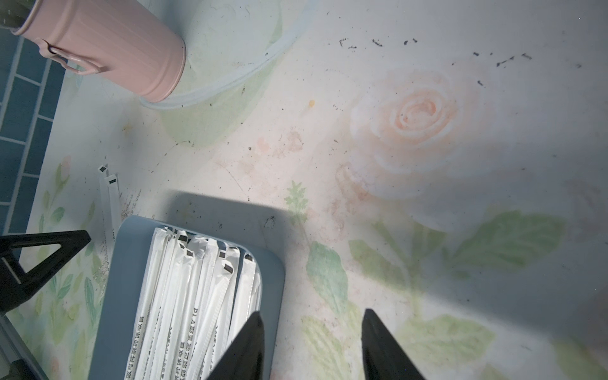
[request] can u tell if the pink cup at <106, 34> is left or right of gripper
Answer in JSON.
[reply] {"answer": "left"}
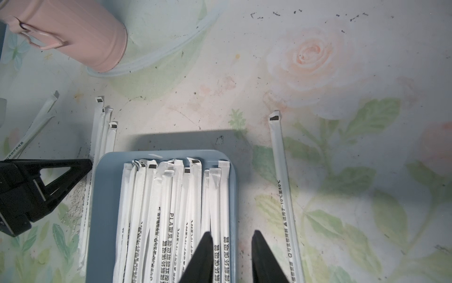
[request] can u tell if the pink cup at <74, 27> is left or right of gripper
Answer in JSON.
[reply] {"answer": "left"}
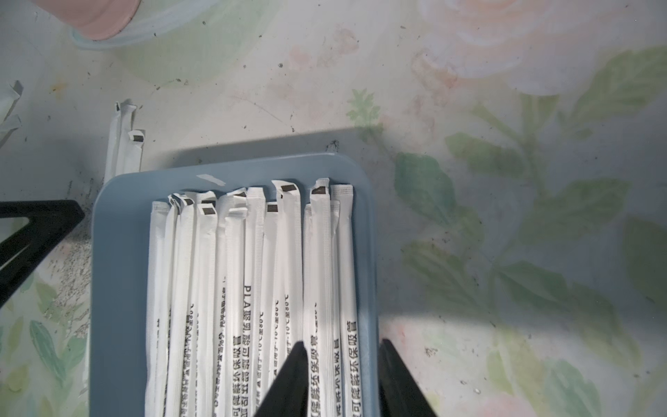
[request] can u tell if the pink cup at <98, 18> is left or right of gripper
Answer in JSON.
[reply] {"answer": "left"}
